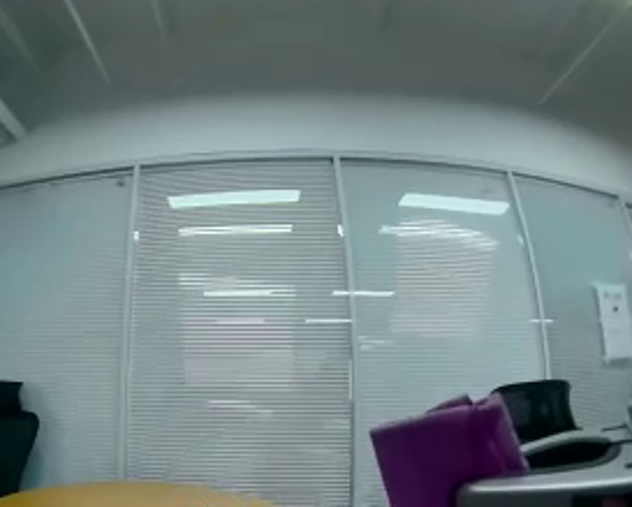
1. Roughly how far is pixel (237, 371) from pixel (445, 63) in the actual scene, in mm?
The Euclidean distance from pixel (237, 371) to pixel (445, 63) measures 2681 millimeters.
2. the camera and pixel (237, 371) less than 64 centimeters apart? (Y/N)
N.
